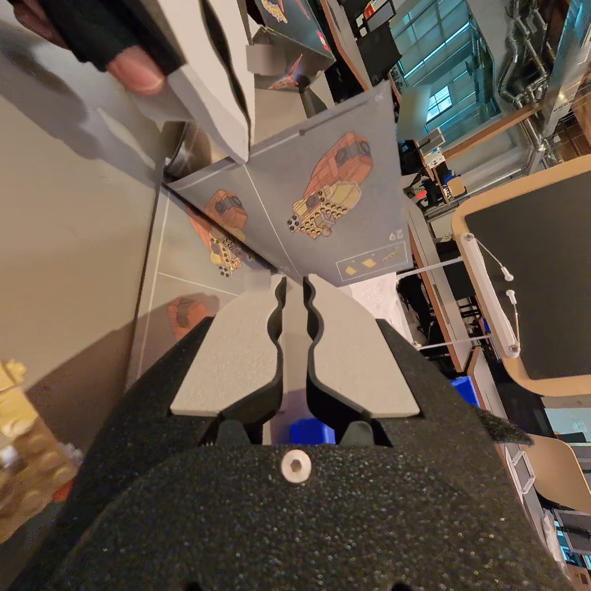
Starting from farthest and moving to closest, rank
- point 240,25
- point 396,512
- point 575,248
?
1. point 575,248
2. point 240,25
3. point 396,512

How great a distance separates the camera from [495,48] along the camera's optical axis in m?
4.946

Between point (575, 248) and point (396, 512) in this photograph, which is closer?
point (396, 512)

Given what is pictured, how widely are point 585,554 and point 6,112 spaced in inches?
129.05

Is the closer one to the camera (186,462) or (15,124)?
(186,462)

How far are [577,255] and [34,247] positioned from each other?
1.998ft

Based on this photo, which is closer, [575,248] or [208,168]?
[208,168]

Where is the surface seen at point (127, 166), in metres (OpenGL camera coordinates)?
(-0.121, 0.093, -0.178)

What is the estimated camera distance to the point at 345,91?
2.350 metres

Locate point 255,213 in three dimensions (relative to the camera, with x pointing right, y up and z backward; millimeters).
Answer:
(-30, 61, -186)

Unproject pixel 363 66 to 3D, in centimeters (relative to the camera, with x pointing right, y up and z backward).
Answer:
(63.9, 215.5, -233.5)

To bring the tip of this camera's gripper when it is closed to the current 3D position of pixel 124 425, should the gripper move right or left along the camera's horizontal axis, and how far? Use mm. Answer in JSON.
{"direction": "left", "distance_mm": 41}

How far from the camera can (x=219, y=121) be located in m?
0.133

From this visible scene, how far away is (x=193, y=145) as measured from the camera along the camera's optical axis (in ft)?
0.609

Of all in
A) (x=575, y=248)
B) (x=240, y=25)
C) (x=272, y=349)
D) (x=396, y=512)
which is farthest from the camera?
(x=575, y=248)

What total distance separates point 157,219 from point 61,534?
179 mm

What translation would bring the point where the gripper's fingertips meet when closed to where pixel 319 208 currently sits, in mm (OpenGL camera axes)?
(17, 52, -33)

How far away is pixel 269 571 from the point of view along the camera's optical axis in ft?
0.124

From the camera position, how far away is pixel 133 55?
0.107 meters

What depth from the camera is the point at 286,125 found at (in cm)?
39.5

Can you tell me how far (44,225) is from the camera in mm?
133

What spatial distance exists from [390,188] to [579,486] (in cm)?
194.5

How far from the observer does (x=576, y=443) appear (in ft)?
6.236

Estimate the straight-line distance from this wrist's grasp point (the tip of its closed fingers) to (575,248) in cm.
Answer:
48.5

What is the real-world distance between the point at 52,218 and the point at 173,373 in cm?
13.4

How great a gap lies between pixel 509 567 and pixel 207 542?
1.88 inches

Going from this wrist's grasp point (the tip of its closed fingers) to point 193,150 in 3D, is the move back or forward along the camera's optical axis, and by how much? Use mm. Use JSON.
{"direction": "forward", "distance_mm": 42}
